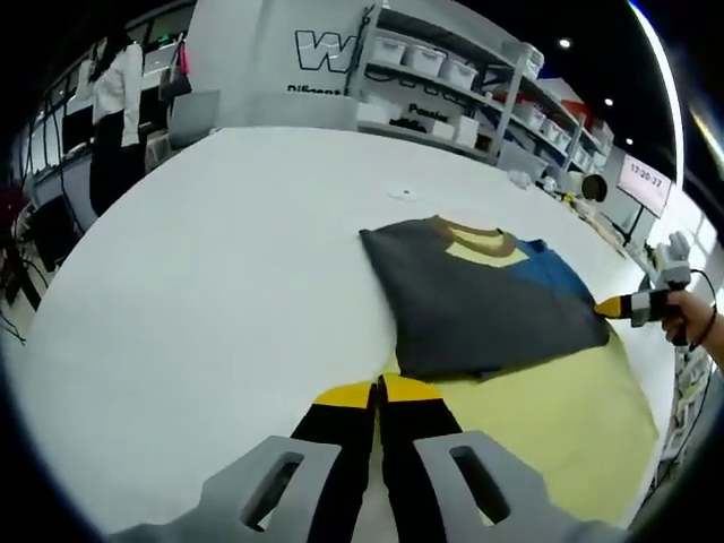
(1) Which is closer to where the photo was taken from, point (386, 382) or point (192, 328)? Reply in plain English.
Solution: Point (386, 382), by the look of it.
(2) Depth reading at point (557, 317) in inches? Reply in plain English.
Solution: It's about 8 inches away.
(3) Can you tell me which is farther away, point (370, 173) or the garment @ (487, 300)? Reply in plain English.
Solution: Point (370, 173), I'd say.
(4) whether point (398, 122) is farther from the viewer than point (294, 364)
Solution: Yes
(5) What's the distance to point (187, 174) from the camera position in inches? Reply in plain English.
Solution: It's about 12 inches away.
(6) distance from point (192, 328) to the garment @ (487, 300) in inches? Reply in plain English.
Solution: They're about 9 inches apart.
